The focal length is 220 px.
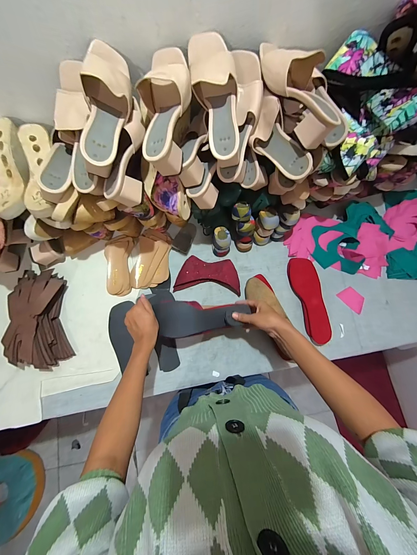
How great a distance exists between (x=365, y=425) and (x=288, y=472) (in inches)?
8.11

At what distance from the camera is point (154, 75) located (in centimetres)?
39.7

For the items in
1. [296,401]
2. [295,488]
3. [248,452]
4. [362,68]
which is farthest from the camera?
[296,401]

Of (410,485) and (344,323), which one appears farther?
(344,323)

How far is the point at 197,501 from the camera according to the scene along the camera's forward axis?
0.632 feet

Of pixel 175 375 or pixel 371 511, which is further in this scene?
pixel 175 375

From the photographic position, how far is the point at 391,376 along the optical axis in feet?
4.17

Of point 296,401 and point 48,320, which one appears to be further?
point 296,401

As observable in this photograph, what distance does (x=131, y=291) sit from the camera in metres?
0.65

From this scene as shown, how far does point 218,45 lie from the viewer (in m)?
0.42

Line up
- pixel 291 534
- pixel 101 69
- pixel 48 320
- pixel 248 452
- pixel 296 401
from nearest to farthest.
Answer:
pixel 291 534 < pixel 248 452 < pixel 101 69 < pixel 48 320 < pixel 296 401

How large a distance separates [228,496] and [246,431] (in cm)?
6.9

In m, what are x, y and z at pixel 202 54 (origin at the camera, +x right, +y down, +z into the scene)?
(-0.010, -0.409, 0.410)

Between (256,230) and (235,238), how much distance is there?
0.07m

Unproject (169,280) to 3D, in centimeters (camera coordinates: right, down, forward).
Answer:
(-11.8, 0.8, 67.3)

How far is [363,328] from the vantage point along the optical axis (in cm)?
64.9

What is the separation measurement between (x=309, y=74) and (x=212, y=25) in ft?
0.67

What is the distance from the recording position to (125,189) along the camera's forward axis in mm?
440

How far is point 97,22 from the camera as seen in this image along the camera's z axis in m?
0.38

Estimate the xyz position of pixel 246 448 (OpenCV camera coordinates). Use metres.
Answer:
(0.039, 0.176, 0.230)

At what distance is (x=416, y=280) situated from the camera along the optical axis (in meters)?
0.68

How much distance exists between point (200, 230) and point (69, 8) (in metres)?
0.49

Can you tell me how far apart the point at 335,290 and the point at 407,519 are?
57.0 cm
